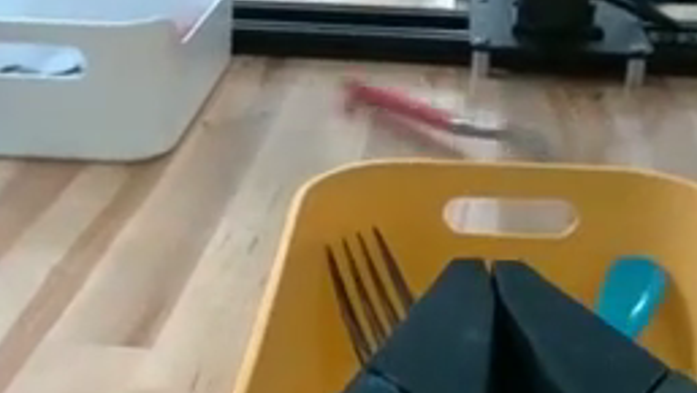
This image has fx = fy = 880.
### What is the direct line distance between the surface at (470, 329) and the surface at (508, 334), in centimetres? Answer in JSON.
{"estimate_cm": 0.5}

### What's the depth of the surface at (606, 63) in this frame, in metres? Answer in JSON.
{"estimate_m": 0.594}

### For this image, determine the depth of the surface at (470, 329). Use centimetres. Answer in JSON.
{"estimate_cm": 8.3}

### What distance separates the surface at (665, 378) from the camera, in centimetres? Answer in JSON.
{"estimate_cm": 7.2}

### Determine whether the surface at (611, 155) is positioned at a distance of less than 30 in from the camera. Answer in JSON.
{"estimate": true}

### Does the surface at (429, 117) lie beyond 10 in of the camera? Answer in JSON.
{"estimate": true}

